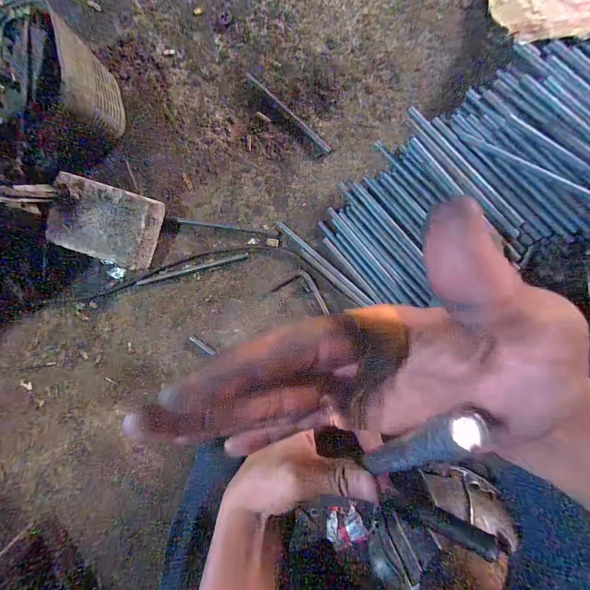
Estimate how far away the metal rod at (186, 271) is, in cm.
83.7
